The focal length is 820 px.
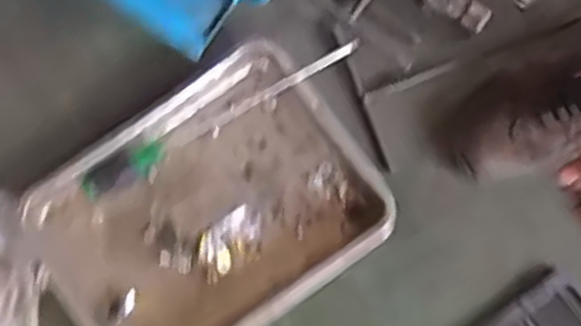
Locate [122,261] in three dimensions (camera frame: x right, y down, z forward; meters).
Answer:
(-0.203, 0.119, 0.981)

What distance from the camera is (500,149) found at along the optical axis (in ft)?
3.28

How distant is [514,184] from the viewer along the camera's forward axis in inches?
39.84

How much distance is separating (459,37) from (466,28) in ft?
0.04

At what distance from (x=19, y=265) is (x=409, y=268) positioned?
46.8 cm

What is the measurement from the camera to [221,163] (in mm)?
1004

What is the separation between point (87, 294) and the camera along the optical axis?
96.1 cm

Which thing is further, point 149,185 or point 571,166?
point 149,185

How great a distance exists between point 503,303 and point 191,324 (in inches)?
14.63

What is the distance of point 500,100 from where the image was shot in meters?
1.03

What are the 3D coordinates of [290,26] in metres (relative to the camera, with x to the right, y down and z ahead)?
(-0.001, -0.173, 1.057)

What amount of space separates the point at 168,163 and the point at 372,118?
256mm

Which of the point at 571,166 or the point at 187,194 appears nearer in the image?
the point at 571,166

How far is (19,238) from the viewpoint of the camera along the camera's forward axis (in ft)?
3.11

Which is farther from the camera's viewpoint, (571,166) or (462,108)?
(462,108)

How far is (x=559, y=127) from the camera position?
98.0 cm

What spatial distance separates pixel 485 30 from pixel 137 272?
51.6 centimetres

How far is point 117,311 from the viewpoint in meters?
0.97

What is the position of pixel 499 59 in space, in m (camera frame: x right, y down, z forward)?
(0.253, -0.125, 1.032)

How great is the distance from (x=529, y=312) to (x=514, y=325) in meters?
0.02

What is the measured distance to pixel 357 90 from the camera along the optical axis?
102.3 cm
